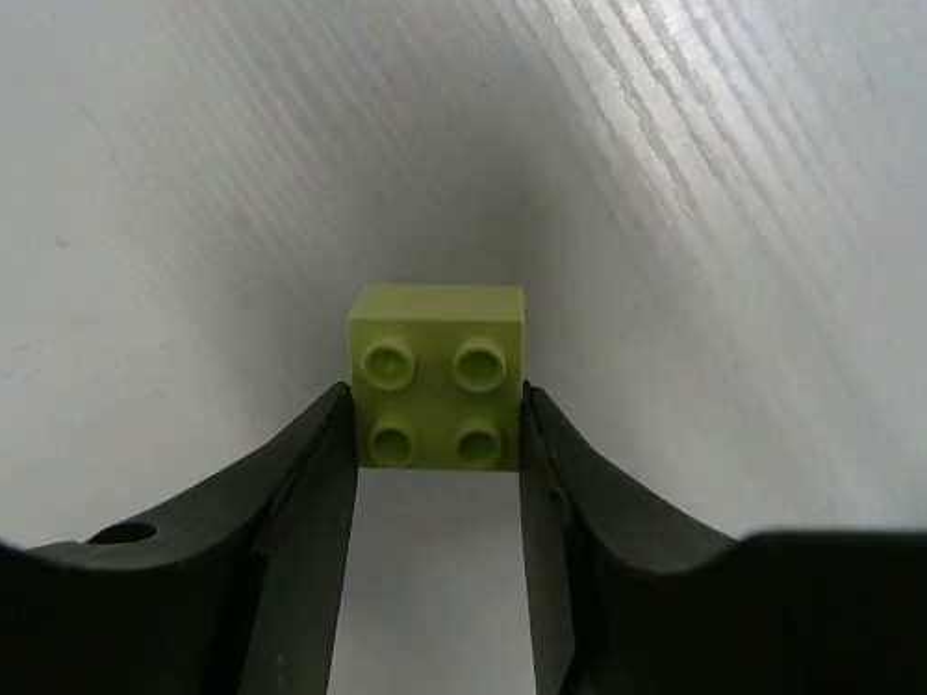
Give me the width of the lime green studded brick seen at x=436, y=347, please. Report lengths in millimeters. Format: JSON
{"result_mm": 33}
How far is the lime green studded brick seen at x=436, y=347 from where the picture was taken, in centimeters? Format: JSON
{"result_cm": 13.6}
